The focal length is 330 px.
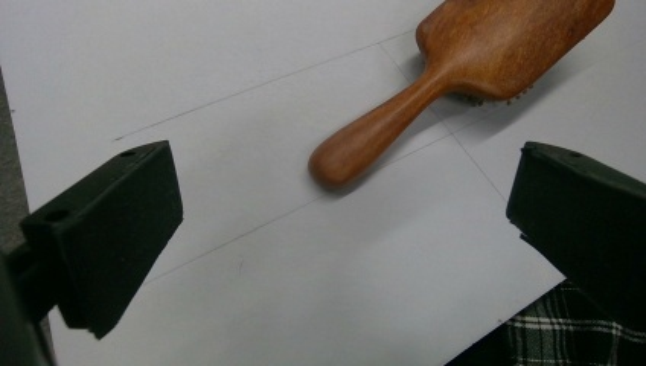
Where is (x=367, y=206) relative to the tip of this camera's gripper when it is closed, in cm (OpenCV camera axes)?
(2.2, 1.9, 9.1)

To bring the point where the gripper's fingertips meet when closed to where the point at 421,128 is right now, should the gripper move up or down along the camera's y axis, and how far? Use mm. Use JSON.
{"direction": "up", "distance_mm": 32}

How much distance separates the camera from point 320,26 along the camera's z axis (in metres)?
0.260

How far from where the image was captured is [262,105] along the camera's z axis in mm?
225

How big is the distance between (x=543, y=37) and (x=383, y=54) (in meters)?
0.103

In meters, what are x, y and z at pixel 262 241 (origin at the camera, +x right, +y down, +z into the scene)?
(-0.034, 0.033, 0.186)

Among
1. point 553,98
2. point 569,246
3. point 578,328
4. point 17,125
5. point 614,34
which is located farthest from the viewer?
point 614,34

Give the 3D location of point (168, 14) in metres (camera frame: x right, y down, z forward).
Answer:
(-0.120, -0.131, 0.255)

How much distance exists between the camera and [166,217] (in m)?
0.084

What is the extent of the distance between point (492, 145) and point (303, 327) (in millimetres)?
168

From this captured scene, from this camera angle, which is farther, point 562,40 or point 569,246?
point 562,40

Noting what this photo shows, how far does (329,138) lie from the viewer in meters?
0.199

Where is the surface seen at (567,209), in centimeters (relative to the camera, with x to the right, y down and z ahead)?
(5.6, 0.6, 7.5)

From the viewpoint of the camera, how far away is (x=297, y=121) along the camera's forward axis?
0.726 feet

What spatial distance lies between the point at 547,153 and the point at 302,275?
13.2 centimetres

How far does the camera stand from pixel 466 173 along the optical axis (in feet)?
0.697

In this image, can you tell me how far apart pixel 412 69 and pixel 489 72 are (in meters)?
0.060

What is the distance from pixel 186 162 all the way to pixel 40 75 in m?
0.126

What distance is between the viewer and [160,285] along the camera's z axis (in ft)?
0.566

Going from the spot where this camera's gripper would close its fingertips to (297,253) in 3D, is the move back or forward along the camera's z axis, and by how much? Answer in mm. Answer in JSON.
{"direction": "forward", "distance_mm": 77}

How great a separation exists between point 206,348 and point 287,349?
1.56 inches

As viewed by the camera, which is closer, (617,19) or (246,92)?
(246,92)

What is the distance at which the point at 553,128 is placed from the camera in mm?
232

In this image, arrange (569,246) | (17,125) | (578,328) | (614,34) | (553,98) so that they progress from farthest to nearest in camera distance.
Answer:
(614,34)
(553,98)
(17,125)
(578,328)
(569,246)

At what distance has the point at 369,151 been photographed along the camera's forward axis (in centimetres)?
19.4

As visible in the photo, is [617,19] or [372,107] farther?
[617,19]

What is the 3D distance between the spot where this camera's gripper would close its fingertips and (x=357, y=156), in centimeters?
8.6
